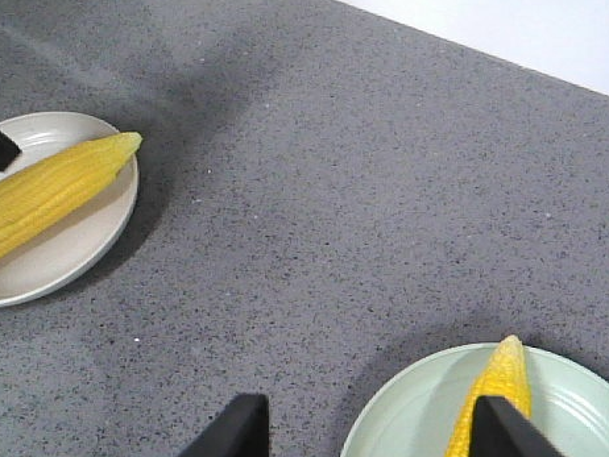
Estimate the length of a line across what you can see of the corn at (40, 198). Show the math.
Actual size ~ 4.5 cm
Opposite edges: (24, 169), (54, 223)
Apparent size = sqrt((54 - 24)**2 + (223 - 169)**2) = 62 px
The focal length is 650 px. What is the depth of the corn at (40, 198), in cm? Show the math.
Depth = focal length * actual size / apparent size = 650 * 4.5 / 62 = 47.2 cm
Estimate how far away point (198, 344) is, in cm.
46.8
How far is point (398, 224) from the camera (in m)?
0.509
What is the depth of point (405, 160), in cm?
54.3
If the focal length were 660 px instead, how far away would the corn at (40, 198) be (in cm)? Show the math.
Depth = focal length * actual size / apparent size = 660 * 4.5 / 62 = 47.9 cm
